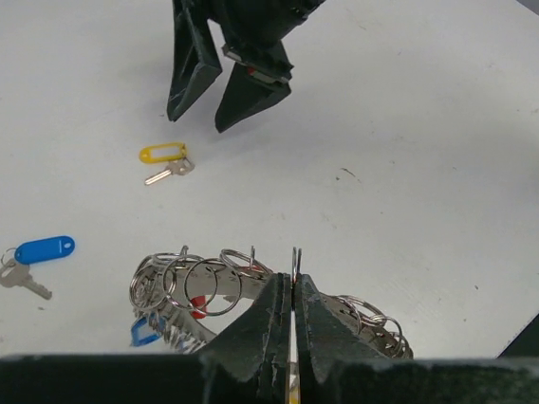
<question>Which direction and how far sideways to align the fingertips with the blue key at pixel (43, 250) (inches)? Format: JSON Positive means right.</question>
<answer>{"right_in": -9.0}</answer>
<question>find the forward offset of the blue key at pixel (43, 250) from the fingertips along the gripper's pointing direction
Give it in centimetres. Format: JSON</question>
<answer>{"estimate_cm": 13.7}</answer>
